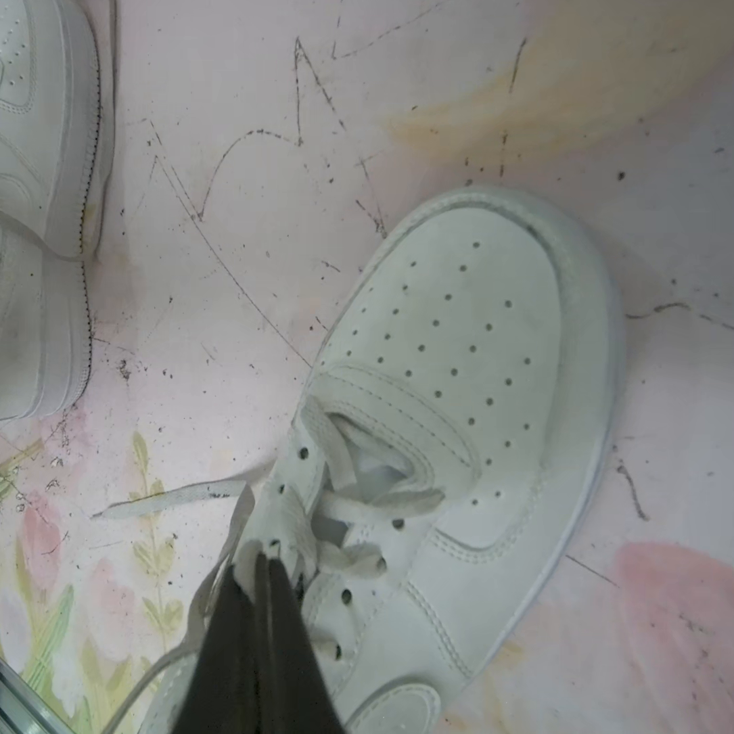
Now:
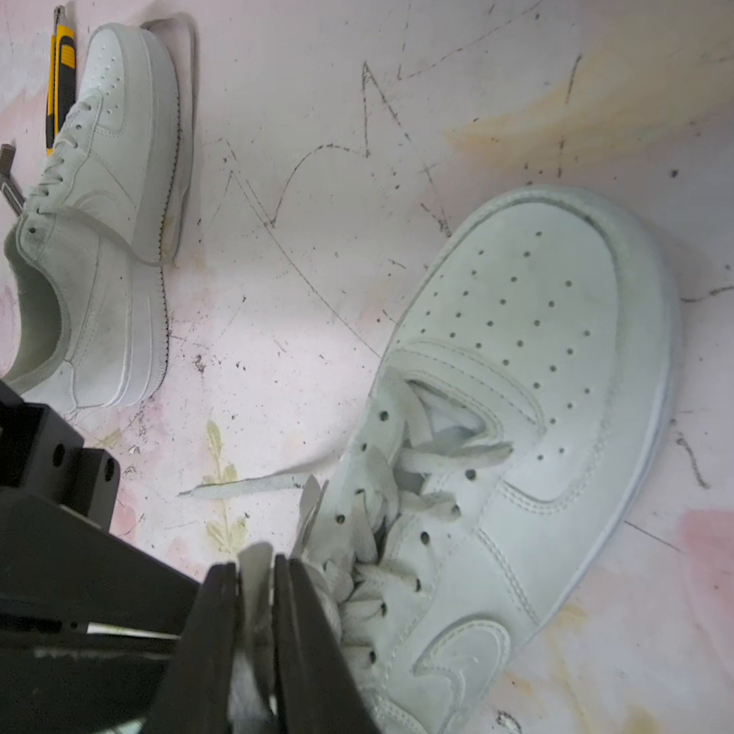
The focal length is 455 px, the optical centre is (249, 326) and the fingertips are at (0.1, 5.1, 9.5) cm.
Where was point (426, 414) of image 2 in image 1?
[350, 452]
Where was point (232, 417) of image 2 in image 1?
[159, 429]
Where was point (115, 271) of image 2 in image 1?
[24, 267]
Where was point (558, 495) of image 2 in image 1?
[493, 541]
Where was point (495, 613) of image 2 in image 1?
[424, 674]
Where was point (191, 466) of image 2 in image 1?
[117, 481]
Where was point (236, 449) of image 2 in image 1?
[163, 464]
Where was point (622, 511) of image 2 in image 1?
[559, 552]
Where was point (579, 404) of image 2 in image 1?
[517, 442]
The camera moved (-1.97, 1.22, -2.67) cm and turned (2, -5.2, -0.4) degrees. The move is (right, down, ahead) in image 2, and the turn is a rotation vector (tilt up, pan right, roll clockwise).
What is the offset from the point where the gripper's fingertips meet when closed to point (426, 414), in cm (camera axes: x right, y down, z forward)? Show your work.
Match in image 1: (350, 452)
Lens distortion: small
Without the rotation = (350, 452) rotated by (-2, 5.2, 0.4) degrees = (395, 474)
Parallax in y = 474 - 414 = 60 px
Pixels from centre = 474 - 326 = 148 px
Depth = (focal length * move down - pixels from centre * move ahead) / parallax = (455 * 1.22 - 148 * (-2.67)) / 60 = (555.1 - (-395.16)) / 60 = 950.26 / 60 = 15.8 cm
Right of the camera ≈ 6.2 cm
Down from the camera ≈ 2.9 cm
Offset = (right, down, depth) - fingertips = (6.2, 2.9, 15.8) - (0.1, 5.1, 9.5) = (6.1, -2.2, 6.3) cm
Would closing now pinch that exact spot? no
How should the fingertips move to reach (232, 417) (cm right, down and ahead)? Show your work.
Match in image 1: (159, 429)
Lens distortion: small
Without the rotation = (159, 429) rotated by (-2, 5.2, 0.4) degrees = (200, 444)
Parallax in x = 200 - 232 = -32 px
Pixels from centre = 200 - 249 = -49 px
Depth = (focal length * move right - pixels from centre * move ahead) / parallax = (455 * (-1.97) - (-49) * (-2.67)) / (-32) = (-896.35 - 130.83) / (-32) = -1027.18 / (-32) = 32.1 cm
Right of the camera ≈ -1.2 cm
Down from the camera ≈ 6.0 cm
Offset = (right, down, depth) - fingertips = (-1.2, 6.0, 32.1) - (0.1, 5.1, 9.5) = (-1.3, 0.9, 22.6) cm
Would closing now pinch that exact spot? no
